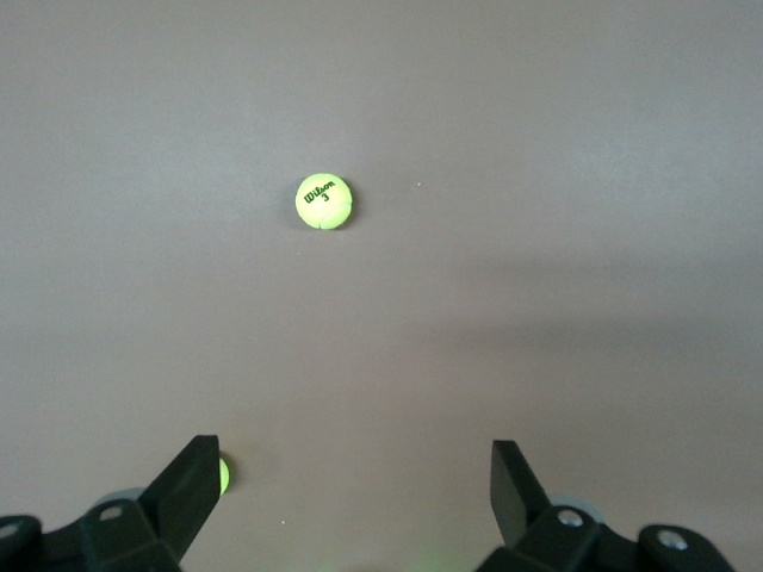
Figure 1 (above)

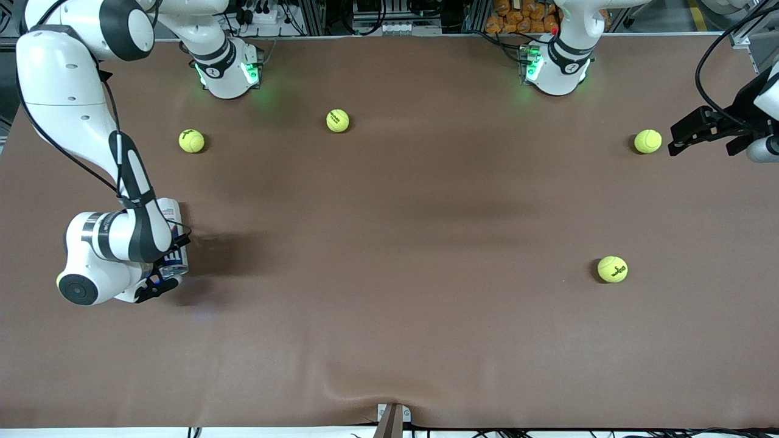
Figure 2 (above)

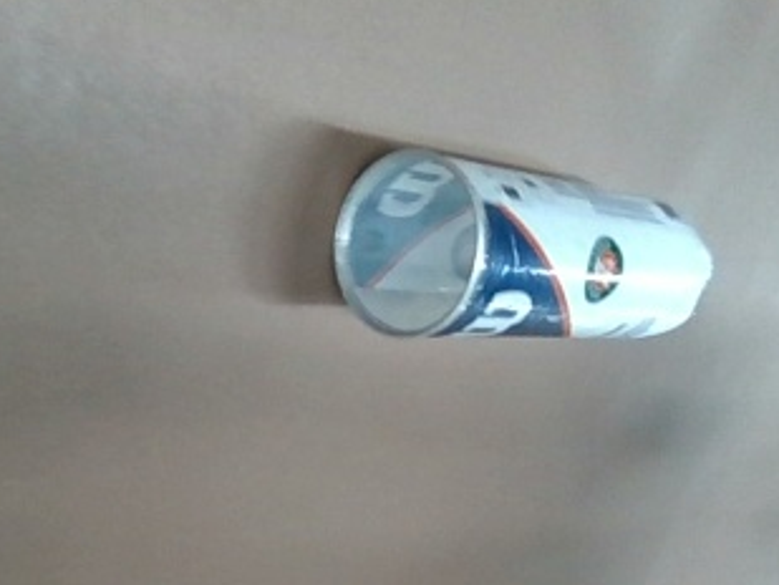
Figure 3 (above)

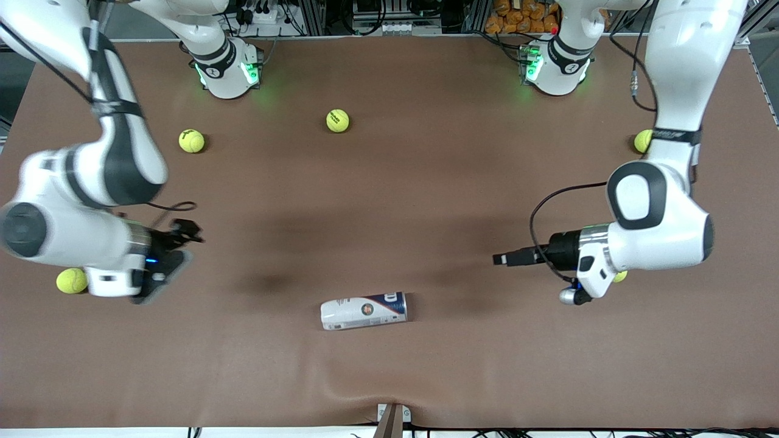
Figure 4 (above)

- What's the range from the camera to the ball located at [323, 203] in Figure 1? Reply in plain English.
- From where the picture was taken, the ball located at [323, 203] in Figure 1 is about 552 millimetres away.
